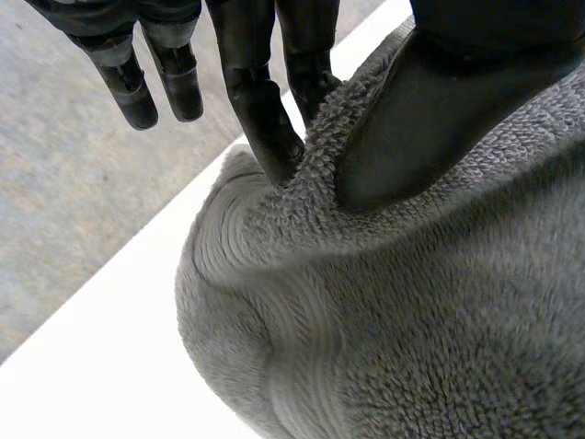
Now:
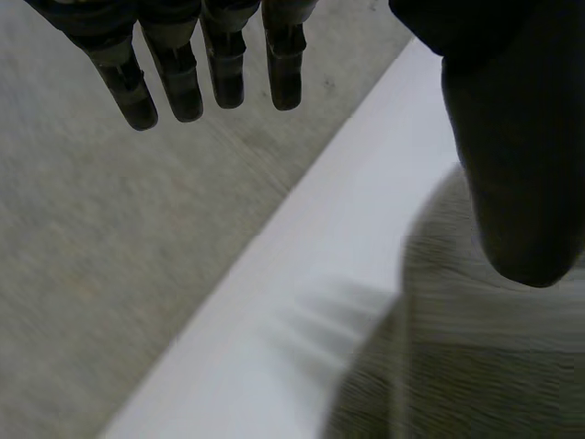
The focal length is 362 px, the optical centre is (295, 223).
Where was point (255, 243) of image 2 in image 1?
[195, 182]
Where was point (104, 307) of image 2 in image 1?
[44, 220]
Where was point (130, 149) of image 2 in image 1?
[80, 74]
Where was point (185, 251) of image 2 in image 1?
[127, 180]
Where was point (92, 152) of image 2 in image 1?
[40, 71]
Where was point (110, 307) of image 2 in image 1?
[51, 221]
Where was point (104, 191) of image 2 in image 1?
[51, 112]
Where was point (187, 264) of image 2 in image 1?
[128, 192]
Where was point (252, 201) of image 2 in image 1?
[198, 142]
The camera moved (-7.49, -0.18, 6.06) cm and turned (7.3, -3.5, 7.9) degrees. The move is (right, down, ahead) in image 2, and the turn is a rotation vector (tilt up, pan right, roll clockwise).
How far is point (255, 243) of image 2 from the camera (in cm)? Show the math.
Same point in image 1: (195, 182)
Lens distortion: small
Without the rotation = (195, 182) rotated by (-7.3, 3.5, -7.9) degrees = (217, 241)
Disparity in x = 217 - 255 = -38 px
Pixels from centre = 217 - 295 = -78 px
Depth = (focal length · move right - pixels from centre · move ahead) / disparity = (362 · (-7.49) - (-78) · 6.06) / (-38) = (-2711.38 - (-472.68)) / (-38) = -2238.7 / (-38) = 58.9 cm
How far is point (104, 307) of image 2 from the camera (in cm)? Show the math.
Same point in image 1: (44, 220)
Lens distortion: small
Without the rotation = (44, 220) rotated by (-7.3, 3.5, -7.9) degrees = (77, 298)
Disparity in x = 77 - 104 = -27 px
Pixels from centre = 77 - 295 = -218 px
Depth = (focal length · move right - pixels from centre · move ahead) / disparity = (362 · (-7.49) - (-218) · 6.06) / (-27) = (-2711.38 - (-1321.08)) / (-27) = -1390.3 / (-27) = 51.5 cm
